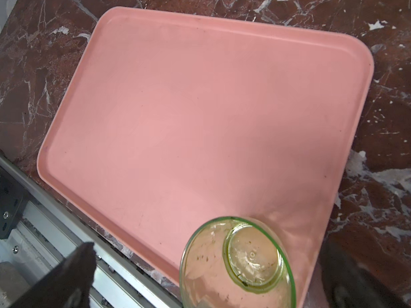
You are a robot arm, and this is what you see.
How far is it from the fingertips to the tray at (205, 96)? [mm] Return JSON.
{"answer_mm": 195}
